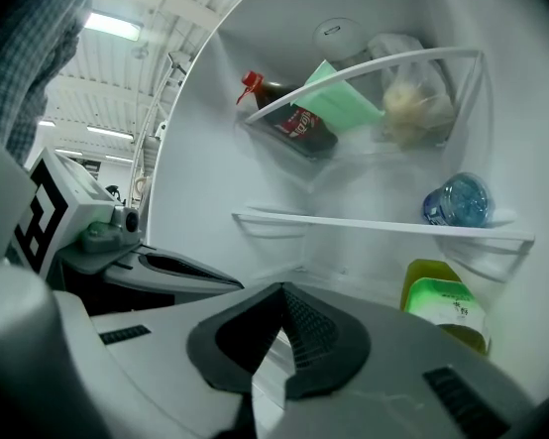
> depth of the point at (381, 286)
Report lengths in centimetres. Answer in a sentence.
The camera is 31.4 centimeters from the point at (381, 286).
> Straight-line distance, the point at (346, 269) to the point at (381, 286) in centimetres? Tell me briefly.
About 10.5 centimeters, straight-line.
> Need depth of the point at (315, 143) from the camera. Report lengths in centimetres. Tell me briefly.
Close to 36.1 centimeters.
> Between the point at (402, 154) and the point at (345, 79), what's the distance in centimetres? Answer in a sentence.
I'd say 26.9 centimeters.
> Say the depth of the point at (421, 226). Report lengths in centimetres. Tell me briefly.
Roughly 9.4 centimeters.
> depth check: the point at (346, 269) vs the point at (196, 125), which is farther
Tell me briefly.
The point at (346, 269), by depth.
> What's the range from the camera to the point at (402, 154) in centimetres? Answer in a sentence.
The depth is 28.4 centimeters.
